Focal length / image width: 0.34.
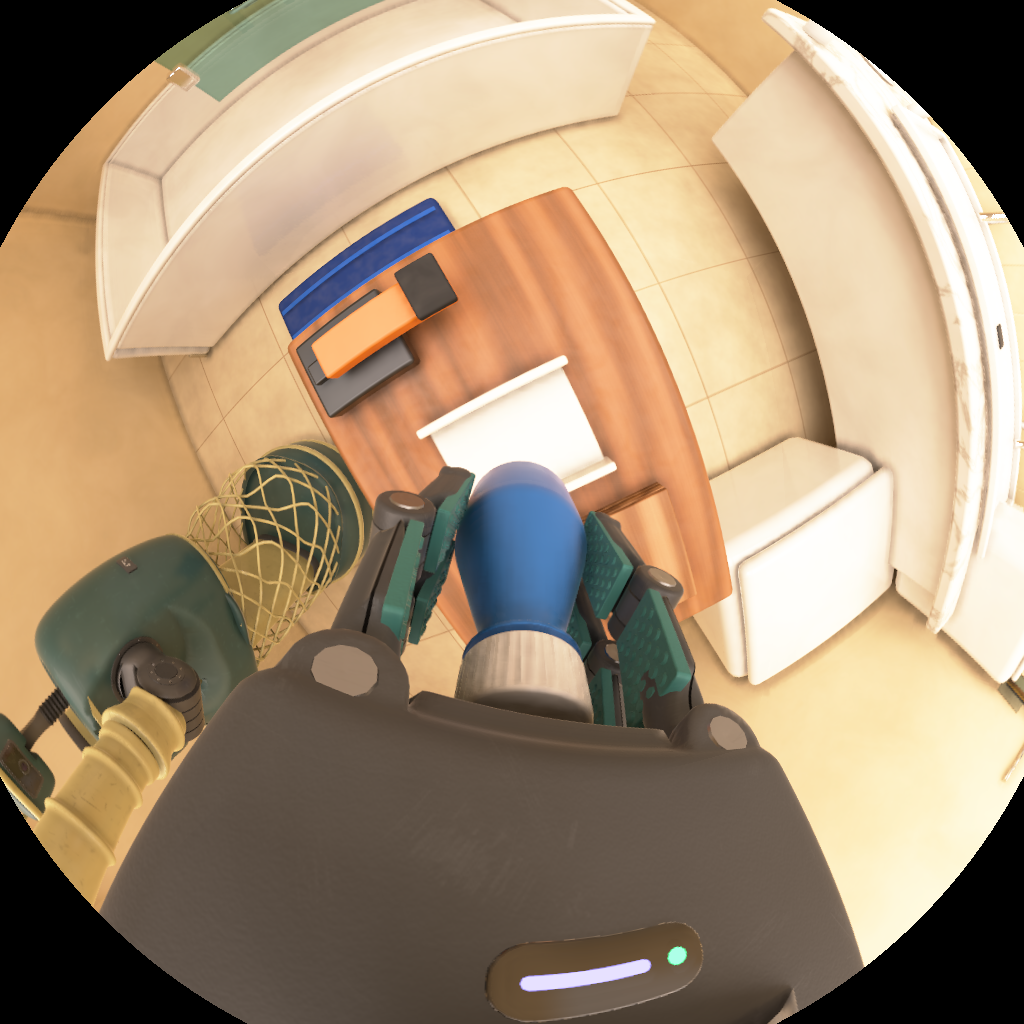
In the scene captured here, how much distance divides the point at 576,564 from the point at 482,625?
3.9cm

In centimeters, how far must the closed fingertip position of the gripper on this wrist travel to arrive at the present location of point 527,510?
2.6

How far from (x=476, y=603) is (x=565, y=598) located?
0.079 ft

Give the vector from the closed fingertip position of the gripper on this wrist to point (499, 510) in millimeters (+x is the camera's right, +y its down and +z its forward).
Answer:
(-5, -21, -14)

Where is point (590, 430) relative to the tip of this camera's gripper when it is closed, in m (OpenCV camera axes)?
(0.084, -0.108, 0.232)

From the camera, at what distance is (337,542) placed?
1.067 meters

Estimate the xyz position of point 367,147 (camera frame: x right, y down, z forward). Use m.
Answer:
(-0.422, -1.065, 0.542)

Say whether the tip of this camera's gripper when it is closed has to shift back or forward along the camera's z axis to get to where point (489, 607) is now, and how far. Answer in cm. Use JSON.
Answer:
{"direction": "back", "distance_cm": 4.3}

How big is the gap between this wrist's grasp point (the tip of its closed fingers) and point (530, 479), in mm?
34

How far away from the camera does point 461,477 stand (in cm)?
12.0

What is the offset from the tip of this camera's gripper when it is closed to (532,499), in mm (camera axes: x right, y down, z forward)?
(6, -25, -10)

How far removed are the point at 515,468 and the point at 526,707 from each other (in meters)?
0.110

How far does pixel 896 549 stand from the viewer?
65.2 centimetres

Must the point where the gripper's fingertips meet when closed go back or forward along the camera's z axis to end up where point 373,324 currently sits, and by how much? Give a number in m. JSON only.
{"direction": "forward", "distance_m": 0.147}

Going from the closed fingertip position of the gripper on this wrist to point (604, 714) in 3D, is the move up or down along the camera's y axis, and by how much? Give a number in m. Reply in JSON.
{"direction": "down", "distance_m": 0.032}

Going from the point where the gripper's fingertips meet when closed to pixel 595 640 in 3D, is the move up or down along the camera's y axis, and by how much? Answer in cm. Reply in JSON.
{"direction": "down", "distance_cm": 2.4}

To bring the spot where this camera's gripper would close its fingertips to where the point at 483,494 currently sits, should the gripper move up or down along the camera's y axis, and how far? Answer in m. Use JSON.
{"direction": "up", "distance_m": 0.027}

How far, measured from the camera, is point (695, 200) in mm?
805

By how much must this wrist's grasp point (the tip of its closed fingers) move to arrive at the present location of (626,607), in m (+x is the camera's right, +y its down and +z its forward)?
(0.032, 0.007, -0.035)

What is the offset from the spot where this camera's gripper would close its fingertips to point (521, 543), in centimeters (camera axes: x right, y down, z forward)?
(0.2, -1.1, -2.9)
